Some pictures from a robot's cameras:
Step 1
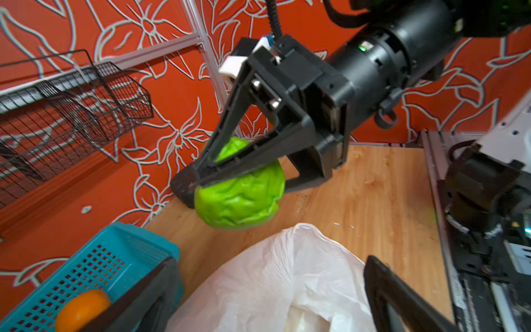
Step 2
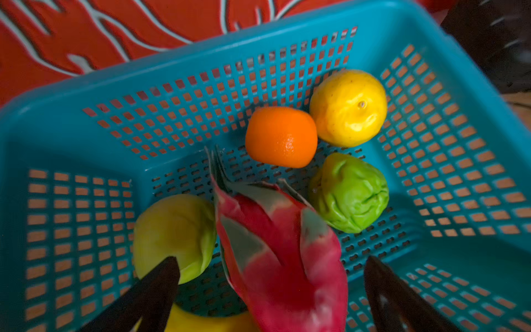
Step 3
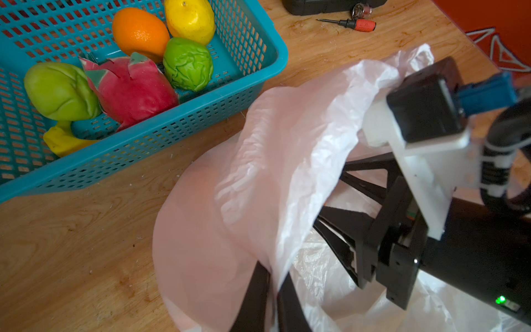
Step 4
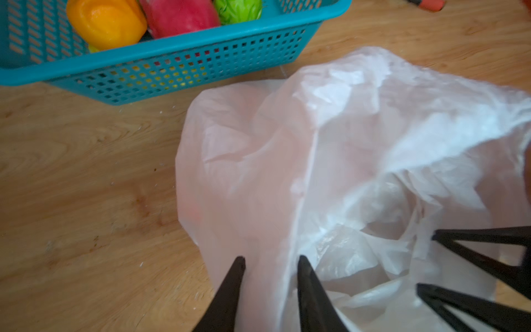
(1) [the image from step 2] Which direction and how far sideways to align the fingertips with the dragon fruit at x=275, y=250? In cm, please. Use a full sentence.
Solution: The lateral offset of the dragon fruit at x=275, y=250 from the gripper fingertips is 0.5 centimetres to the right.
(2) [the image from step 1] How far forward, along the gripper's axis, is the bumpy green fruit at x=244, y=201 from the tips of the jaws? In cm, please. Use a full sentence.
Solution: Depth-wise, along the approach, the bumpy green fruit at x=244, y=201 lies in front of the fingers by 3.9 centimetres.
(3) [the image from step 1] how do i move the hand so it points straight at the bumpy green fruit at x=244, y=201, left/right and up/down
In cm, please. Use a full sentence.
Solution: Aligning the claw with the bumpy green fruit at x=244, y=201 in the tool frame takes 1.6 centimetres to the left and 0.8 centimetres up.
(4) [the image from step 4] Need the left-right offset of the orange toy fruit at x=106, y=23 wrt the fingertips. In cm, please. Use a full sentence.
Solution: The arm's lateral step to align the jaws with the orange toy fruit at x=106, y=23 is 17.5 centimetres to the left.
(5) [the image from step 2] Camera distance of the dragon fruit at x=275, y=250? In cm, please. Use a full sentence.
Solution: The dragon fruit at x=275, y=250 sits 12.6 centimetres from the camera.
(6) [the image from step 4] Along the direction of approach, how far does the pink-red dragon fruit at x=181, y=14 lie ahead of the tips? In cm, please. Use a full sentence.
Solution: Projected onto the approach axis, the distance from the fingertips to the pink-red dragon fruit at x=181, y=14 comes to 18.9 centimetres.
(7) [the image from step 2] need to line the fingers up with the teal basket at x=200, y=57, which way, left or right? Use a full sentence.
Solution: To bring the tool in line with the teal basket at x=200, y=57, nudge it left.
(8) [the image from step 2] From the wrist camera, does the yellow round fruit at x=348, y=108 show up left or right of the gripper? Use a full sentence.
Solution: With respect to the fingers, the yellow round fruit at x=348, y=108 is located on the right.
